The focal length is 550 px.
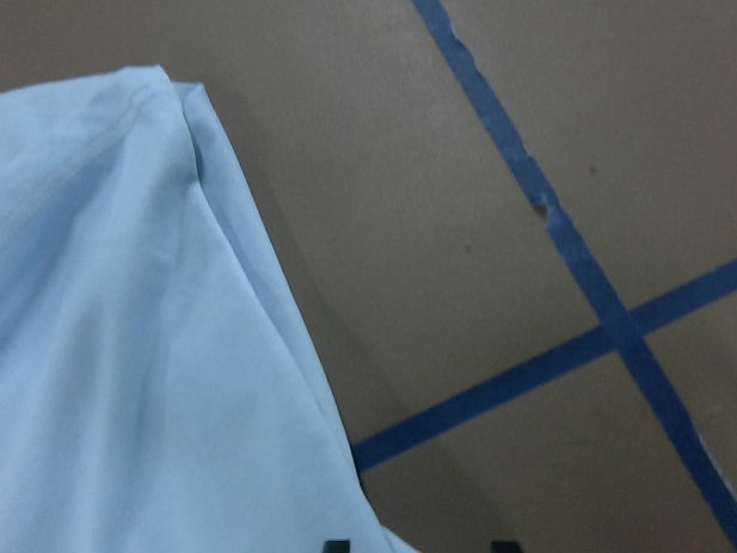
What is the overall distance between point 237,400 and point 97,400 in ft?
0.186

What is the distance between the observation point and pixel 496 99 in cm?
21.6

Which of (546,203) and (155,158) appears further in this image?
(155,158)

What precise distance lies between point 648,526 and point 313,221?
0.526ft

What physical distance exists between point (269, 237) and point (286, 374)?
0.057 m

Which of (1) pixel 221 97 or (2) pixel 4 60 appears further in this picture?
(2) pixel 4 60

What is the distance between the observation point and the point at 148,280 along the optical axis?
0.720ft

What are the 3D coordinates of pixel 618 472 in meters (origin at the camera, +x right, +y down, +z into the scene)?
(0.084, 0.066, 0.186)

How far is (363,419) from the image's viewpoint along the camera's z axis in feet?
0.673

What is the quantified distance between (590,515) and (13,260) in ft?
0.799

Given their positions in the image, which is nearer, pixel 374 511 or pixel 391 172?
pixel 374 511

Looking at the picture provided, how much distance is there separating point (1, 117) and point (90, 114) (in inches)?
1.94

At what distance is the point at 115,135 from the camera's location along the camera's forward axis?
233 mm

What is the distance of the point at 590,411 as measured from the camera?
190 mm

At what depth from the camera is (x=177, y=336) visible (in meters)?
0.215

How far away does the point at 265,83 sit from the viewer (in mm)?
238

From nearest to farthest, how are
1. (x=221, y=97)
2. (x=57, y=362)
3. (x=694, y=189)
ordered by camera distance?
(x=694, y=189)
(x=57, y=362)
(x=221, y=97)

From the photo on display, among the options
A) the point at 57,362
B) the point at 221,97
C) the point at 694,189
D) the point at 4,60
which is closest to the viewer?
the point at 694,189

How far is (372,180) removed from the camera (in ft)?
0.726

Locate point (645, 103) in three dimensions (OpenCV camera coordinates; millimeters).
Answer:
(103, -65, 205)

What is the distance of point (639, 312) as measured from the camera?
19.2cm

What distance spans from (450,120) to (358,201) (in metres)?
0.049

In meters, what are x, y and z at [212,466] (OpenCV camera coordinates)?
(-0.057, 0.069, 0.202)
